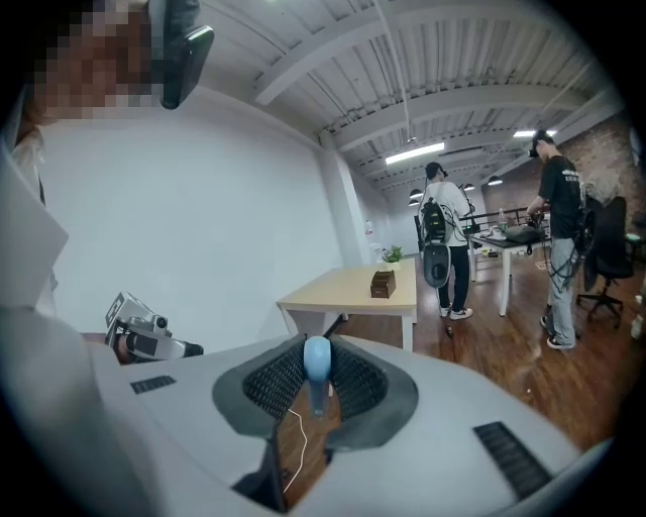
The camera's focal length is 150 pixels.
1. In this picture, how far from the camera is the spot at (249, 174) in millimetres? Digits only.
925
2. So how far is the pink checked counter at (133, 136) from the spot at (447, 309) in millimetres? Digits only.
Can't see any pink checked counter.
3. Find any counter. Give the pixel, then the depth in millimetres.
(352, 287), 1010 millimeters
